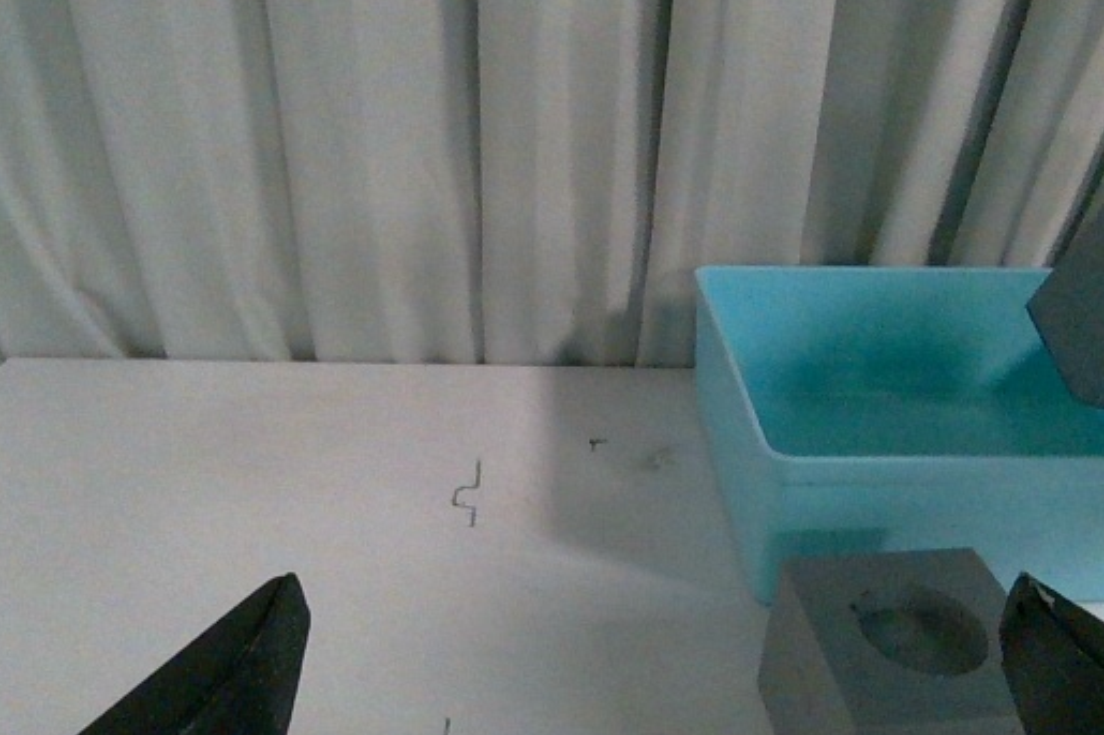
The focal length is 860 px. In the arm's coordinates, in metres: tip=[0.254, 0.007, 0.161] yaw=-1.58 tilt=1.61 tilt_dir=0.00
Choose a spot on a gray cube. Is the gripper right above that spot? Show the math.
Gray cube: pixel (886, 693)
Where the gripper would land: below the picture
Gap right in the picture ≈ 0.116 m
Gap up in the picture ≈ 0.145 m
Picture right, in the arm's axes = (cos(yaw), sin(yaw)) = (cos(-1.58), sin(-1.58)) = (-0.009, -1.000)
Picture up, in the arm's axes = (-sin(yaw), cos(yaw)) = (1.000, -0.009)
Move = gap right × picture right + gap up × picture up = 0.116 × (-0.009, -1.000) + 0.145 × (1.000, -0.009) = (0.144, -0.117) m
New position = tip + move = (0.254, 0.007) + (0.144, -0.117) = (0.398, -0.110) m
Distance to move = √(0.144² + (-0.117)²) = 0.186 m
Lined up (within 0.02 m)? 0.186 ≥ 0.02, so no
